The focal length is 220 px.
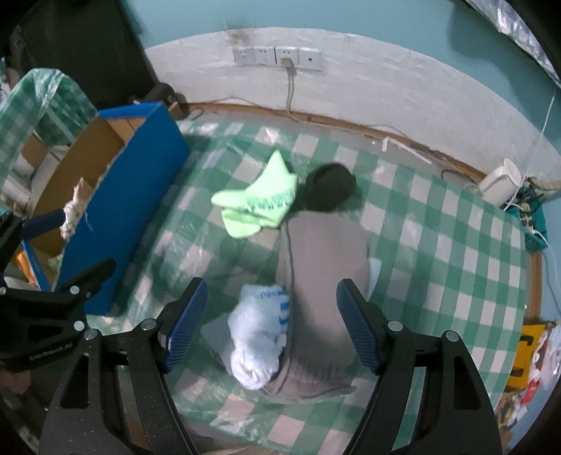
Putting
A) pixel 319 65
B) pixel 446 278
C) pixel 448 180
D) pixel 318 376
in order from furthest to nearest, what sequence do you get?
pixel 448 180
pixel 319 65
pixel 446 278
pixel 318 376

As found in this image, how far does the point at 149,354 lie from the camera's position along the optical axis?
55 millimetres

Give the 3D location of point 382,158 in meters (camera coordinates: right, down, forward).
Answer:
(0.153, -0.096, 0.262)

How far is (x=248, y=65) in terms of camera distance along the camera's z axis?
666 mm

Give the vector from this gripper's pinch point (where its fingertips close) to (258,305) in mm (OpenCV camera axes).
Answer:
(-12, 27, 38)

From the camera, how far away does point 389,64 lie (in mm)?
465

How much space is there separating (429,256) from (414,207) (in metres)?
0.07

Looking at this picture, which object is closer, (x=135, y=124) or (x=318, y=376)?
(x=318, y=376)

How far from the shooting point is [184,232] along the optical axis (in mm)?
254

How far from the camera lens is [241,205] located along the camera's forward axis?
9.37 inches

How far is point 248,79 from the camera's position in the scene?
73.3cm

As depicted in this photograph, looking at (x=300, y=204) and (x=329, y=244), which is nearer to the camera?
(x=329, y=244)

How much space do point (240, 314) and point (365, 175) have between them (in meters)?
0.23

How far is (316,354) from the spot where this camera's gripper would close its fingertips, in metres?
0.08

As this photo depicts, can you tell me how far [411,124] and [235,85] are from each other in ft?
2.42

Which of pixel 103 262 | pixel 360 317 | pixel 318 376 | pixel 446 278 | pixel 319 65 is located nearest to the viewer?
pixel 360 317

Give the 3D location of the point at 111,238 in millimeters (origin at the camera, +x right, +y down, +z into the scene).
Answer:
(-206, 14, 222)

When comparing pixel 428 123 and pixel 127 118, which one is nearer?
pixel 127 118

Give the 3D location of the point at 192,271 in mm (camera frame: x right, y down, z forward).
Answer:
(-93, 52, 240)

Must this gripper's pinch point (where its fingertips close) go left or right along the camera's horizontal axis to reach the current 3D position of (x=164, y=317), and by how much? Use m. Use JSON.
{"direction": "left", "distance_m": 0.044}

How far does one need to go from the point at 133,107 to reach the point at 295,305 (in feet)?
1.19

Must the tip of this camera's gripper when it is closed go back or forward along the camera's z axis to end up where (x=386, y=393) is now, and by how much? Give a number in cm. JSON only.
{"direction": "back", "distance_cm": 8.9}

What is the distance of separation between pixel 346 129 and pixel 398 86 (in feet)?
0.96

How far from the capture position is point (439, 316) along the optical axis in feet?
0.65

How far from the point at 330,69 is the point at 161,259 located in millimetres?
753

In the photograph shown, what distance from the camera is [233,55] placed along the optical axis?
63.0 cm

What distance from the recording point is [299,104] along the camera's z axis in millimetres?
775
